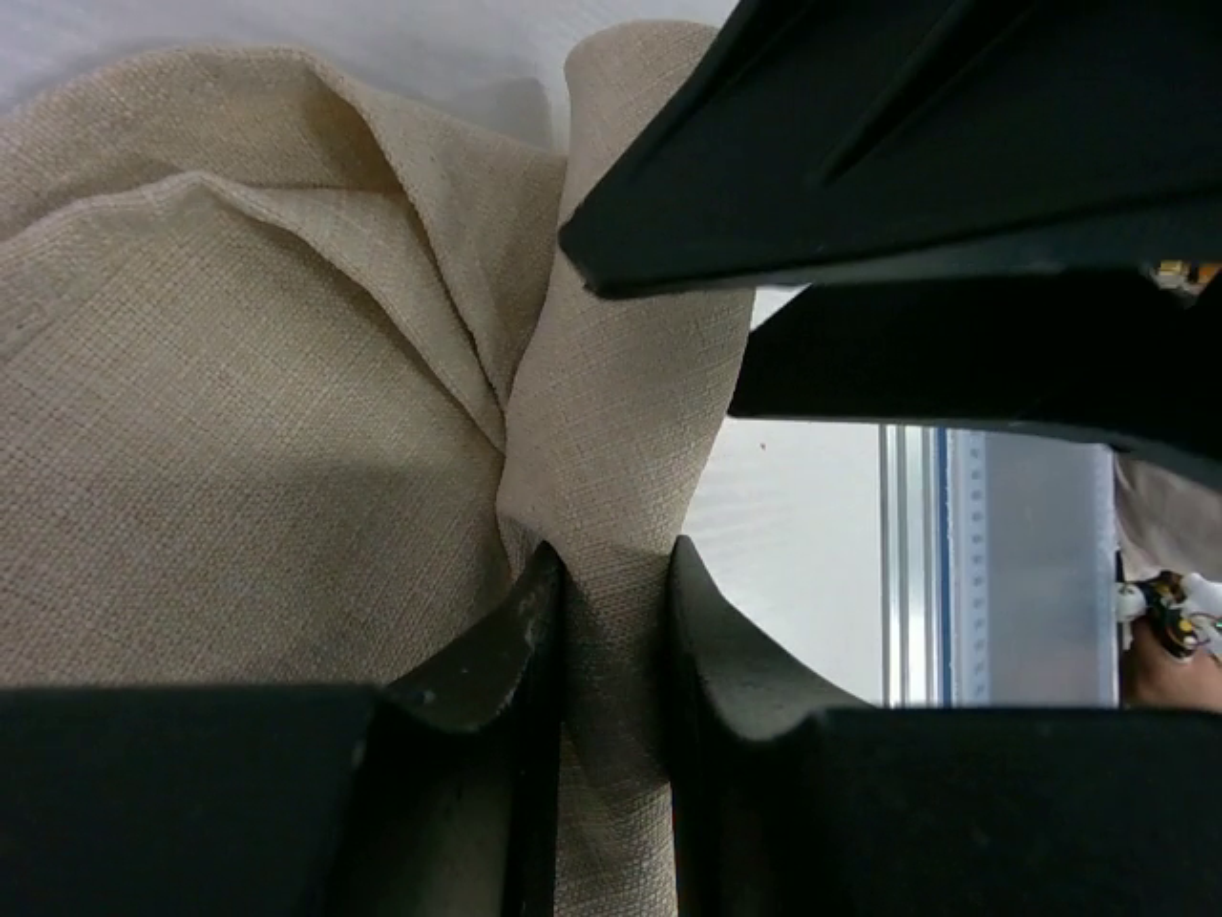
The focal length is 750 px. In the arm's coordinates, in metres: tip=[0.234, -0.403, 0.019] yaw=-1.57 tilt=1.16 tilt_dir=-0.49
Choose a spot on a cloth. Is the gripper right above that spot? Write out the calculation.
Cloth: at (316, 383)
Spot straight below the gripper: (613, 555)
Error right in the picture: about -0.055 m
Error up in the picture: about 0.030 m
Picture right, in the arm's axes = (cos(yaw), sin(yaw)) = (cos(-1.57), sin(-1.57)) = (0.001, -1.000)
Picture up, in the arm's axes = (-sin(yaw), cos(yaw)) = (1.000, 0.001)
Move = error right * picture right + error up * picture up = -0.055 * (0.001, -1.000) + 0.030 * (1.000, 0.001) = (0.030, 0.055) m
New position = tip + move = (0.234, -0.403) + (0.030, 0.055) = (0.264, -0.348) m
Distance to move = sqrt(0.030^2 + 0.055^2) = 0.063 m
Lined up (within 0.02 m)? 0.063 >= 0.02, so no
